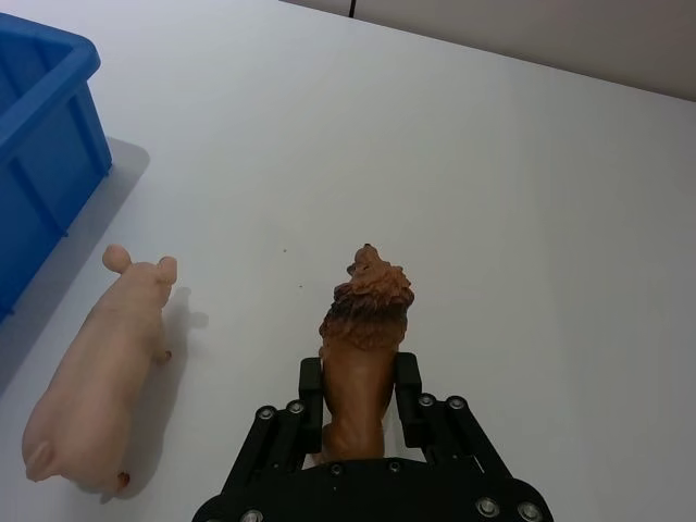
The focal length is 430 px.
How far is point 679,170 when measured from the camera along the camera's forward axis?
34.1 centimetres

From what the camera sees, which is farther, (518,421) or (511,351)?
(511,351)

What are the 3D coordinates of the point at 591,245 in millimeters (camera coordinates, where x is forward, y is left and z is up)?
(280, -161, 10)

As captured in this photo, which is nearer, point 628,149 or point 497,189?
point 497,189

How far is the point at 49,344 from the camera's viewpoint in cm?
19.8

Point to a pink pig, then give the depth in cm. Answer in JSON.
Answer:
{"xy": [99, 381], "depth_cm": 14.7}

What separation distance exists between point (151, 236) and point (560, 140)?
0.311 metres

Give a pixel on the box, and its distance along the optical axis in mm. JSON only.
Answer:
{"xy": [44, 143], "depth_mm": 195}

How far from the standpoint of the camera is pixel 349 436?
147mm

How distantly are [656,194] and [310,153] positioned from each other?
0.260m

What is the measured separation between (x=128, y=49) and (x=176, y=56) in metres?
0.037

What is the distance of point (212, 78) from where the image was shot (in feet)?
1.088

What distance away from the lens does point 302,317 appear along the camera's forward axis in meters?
0.226

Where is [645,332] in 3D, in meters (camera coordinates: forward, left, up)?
(0.246, -0.174, -0.041)

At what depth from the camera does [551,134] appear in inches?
13.60

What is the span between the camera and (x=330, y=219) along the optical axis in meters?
0.266

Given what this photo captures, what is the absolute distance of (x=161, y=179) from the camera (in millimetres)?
265

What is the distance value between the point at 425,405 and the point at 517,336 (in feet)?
0.364

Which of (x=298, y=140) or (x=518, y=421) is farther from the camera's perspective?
(x=298, y=140)

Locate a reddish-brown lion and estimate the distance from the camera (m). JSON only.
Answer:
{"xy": [364, 348], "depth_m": 0.160}
